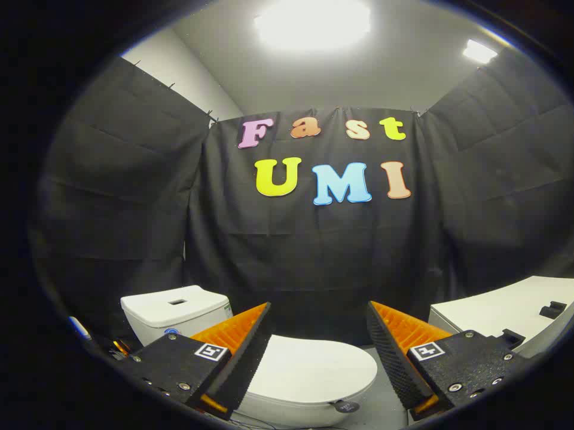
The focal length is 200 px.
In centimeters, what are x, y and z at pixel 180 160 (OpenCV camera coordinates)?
(-78.3, -44.2, 121.3)

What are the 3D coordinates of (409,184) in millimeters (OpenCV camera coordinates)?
(795, -245, 1092)

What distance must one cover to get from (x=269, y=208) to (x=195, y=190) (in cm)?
59.1

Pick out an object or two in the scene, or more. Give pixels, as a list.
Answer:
- lid (308,373)
- white counter (506,313)

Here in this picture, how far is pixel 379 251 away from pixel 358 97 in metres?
2.186

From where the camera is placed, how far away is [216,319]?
51.3 cm

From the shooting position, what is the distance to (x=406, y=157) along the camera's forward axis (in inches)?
44.64

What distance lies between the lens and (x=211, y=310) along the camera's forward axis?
511mm

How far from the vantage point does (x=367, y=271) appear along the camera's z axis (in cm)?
103.8

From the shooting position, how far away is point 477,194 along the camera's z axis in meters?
0.699

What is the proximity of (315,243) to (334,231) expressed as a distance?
13.6 cm

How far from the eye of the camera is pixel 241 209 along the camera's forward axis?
4.033 feet

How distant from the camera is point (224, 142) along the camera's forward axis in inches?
53.53

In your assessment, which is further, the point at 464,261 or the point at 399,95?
the point at 399,95

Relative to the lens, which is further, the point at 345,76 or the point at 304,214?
the point at 345,76

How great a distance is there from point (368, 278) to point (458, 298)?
62.3 centimetres

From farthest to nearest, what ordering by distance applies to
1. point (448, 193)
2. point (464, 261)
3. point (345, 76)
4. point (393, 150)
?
point (345, 76) → point (393, 150) → point (448, 193) → point (464, 261)

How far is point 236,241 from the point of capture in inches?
47.18
